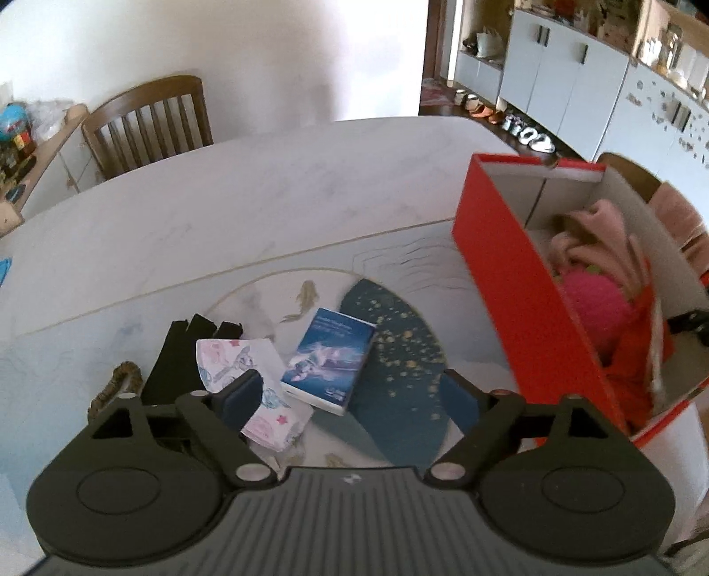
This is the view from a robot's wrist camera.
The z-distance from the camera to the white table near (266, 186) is 0.42 m.
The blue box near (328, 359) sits 0.25 m from the camera.
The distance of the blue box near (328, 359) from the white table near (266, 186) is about 0.27 m.
